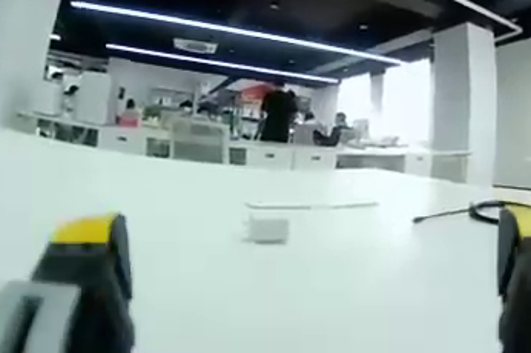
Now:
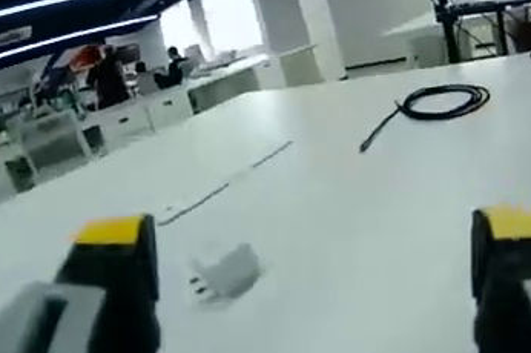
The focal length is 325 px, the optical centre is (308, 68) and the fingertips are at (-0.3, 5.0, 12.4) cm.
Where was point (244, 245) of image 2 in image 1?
[284, 221]
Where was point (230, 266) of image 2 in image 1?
[269, 227]
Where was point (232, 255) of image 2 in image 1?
[273, 221]
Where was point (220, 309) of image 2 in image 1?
[247, 244]
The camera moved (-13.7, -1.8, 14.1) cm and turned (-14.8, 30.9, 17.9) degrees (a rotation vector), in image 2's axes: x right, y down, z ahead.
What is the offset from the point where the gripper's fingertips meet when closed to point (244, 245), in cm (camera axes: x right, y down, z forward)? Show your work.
Same point in image 1: (284, 221)
Lens distortion: too large to triangulate
Estimated depth: about 24.9 cm
Right of the camera: about -5.6 cm
Down from the camera: about 15.5 cm
Offset = (right, down, depth) - fingertips = (-5.6, 15.5, 24.9) - (-0.3, 5.0, 12.4) = (-5.3, 10.5, 12.5) cm
Between the fingers? no
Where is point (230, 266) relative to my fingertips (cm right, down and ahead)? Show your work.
Same point in image 1: (269, 227)
Lens distortion: too large to triangulate
Estimated depth: about 23.6 cm
Right of the camera: about -6.7 cm
Down from the camera: about 17.1 cm
Offset = (right, down, depth) - fingertips = (-6.7, 17.1, 23.6) - (-0.3, 5.0, 12.4) = (-6.4, 12.1, 11.2) cm
Between the fingers? no
